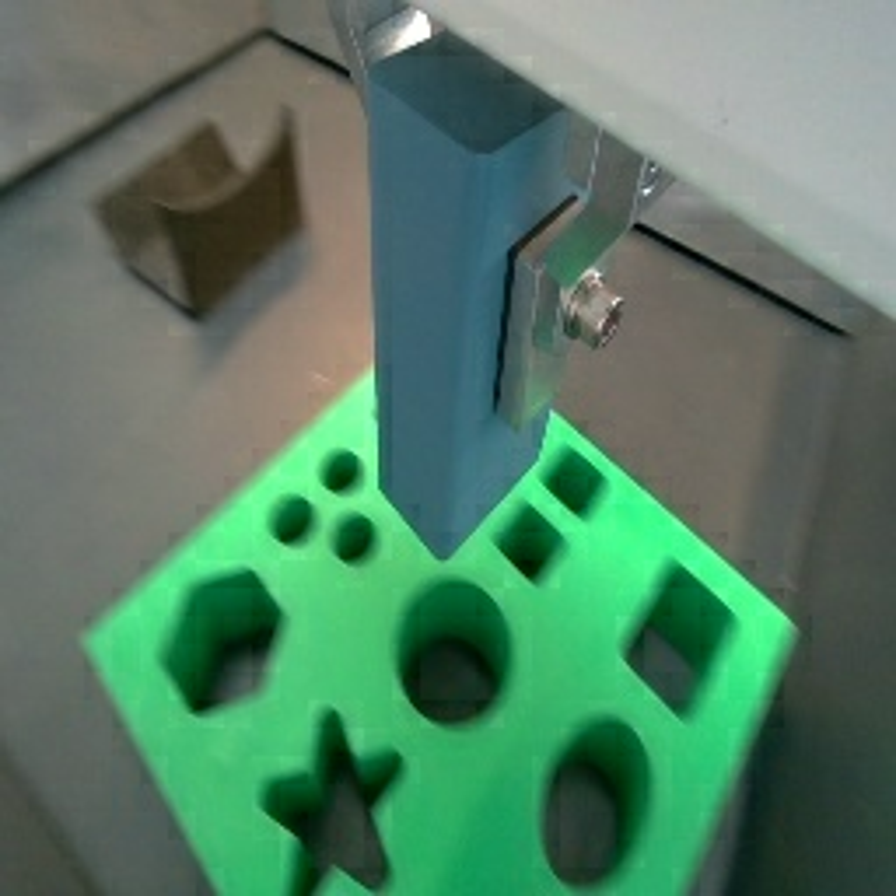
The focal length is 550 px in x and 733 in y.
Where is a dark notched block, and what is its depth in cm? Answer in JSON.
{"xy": [190, 222], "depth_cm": 36.8}
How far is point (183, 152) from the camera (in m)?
0.45
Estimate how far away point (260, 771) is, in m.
0.22
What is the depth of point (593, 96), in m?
0.07
